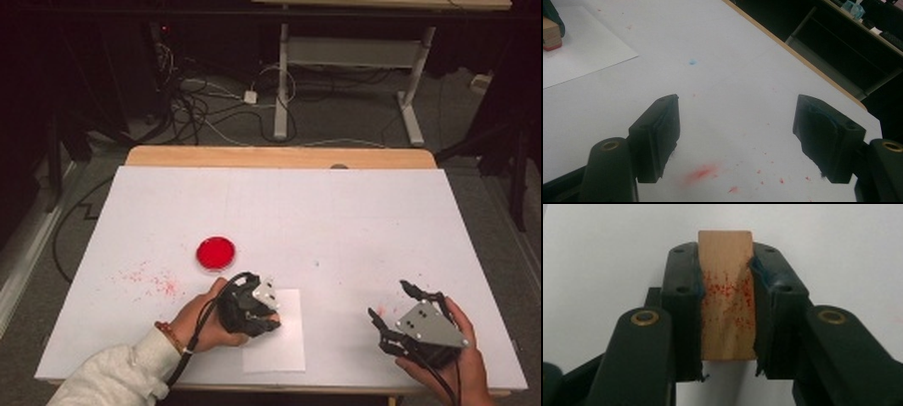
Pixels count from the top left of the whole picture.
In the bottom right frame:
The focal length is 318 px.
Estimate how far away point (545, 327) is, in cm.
10.4
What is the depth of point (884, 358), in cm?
6.3
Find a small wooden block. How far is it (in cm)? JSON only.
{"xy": [726, 295], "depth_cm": 9.5}
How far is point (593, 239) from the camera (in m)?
0.109
